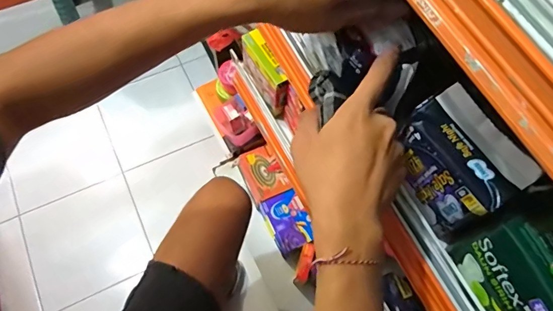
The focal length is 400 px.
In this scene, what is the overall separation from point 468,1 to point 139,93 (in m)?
1.293

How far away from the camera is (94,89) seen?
357 millimetres

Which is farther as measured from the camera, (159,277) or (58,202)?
(58,202)

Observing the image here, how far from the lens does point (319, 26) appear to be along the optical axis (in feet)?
1.156

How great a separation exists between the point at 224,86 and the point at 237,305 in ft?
1.922

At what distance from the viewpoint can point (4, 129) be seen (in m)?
0.346

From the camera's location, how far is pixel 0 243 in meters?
1.093

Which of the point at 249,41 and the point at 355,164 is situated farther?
the point at 249,41

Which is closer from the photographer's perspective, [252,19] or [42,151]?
[252,19]

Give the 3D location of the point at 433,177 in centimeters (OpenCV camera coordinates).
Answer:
(13.4, 1.9, 34.2)

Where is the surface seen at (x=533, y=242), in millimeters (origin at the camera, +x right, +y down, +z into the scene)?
(191, 65, 299)

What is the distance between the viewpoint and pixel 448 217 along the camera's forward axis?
358 mm

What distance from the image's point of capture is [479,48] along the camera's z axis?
23.0 cm

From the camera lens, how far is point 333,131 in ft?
1.078

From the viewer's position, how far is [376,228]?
0.981 ft

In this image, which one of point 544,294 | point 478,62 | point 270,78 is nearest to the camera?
point 478,62

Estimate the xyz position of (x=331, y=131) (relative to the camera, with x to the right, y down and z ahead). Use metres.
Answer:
(0.045, -0.020, 0.330)

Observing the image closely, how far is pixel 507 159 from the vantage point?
308 millimetres

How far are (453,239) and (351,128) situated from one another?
17.2 cm

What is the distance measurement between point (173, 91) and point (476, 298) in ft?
4.015

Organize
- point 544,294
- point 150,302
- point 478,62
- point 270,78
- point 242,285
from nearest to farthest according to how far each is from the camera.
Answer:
point 478,62 → point 544,294 → point 150,302 → point 270,78 → point 242,285

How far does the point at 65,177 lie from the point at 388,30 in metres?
1.079

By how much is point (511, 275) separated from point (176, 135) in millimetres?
1064
